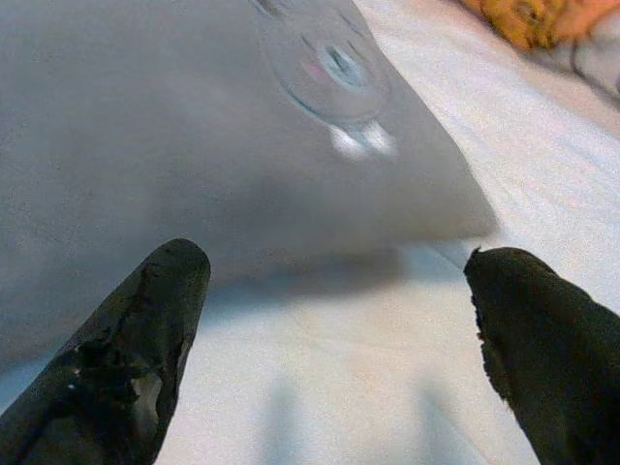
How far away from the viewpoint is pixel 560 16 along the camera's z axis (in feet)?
1.359

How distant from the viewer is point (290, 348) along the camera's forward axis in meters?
0.231

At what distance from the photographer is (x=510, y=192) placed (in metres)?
0.304

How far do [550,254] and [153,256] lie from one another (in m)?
0.278

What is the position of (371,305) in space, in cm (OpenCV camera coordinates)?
(3.9, 4.6, 24.6)

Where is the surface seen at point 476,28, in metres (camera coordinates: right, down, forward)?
(0.202, -0.247, 0.469)

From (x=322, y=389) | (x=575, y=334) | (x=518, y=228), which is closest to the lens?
(x=575, y=334)

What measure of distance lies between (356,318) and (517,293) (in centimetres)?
16.7

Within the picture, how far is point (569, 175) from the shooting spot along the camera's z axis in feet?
1.054

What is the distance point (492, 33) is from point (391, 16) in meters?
0.122

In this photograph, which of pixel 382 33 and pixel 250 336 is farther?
pixel 382 33

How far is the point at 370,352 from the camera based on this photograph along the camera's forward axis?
0.231m

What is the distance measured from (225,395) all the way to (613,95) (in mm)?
452

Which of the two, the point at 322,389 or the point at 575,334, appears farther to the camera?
the point at 322,389

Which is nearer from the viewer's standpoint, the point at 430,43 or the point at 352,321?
the point at 352,321

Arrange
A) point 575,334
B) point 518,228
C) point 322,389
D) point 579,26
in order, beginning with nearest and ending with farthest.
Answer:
point 575,334, point 322,389, point 518,228, point 579,26

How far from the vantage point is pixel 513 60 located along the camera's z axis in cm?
42.8

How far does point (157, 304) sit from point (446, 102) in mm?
365

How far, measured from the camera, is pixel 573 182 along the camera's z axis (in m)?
0.317

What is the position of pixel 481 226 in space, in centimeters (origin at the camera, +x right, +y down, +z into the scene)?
(12.3, -0.4, 27.8)

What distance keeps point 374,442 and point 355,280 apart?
0.092 meters

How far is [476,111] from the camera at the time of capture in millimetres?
366

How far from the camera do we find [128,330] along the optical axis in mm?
63
